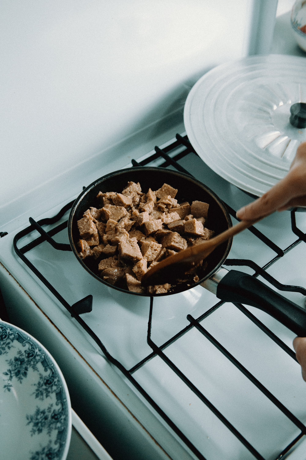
Query: I want to know how far the frying pan rim at pixel (x=147, y=169) is from the camera. Measure in cm. A rough figure will do.
Result: 92
Query: I want to know how far the wooden spoon at pixel (x=189, y=256) is from the camera. Measure in cm. A rough figure will do.
Result: 75
Query: I want to know how far the browned meat piece at pixel (x=87, y=226) is from the camera. Measure in cm. A rough figure will do.
Result: 86
Query: I want to know how far the wooden spoon handle at pixel (x=232, y=231) is from the camera. Measure in cm. A rough figure will do.
Result: 72
Query: I want to know how far pixel (x=132, y=377) is from the camera. Measure in cm. A rough figure will do.
Result: 77
Query: I want to know how far pixel (x=238, y=337) is from the camera. Measure in cm. A rough figure will do.
Result: 82
Query: Can you tell how far pixel (x=151, y=373) is from the camera? Measure in cm. A rough figure will do.
Result: 78
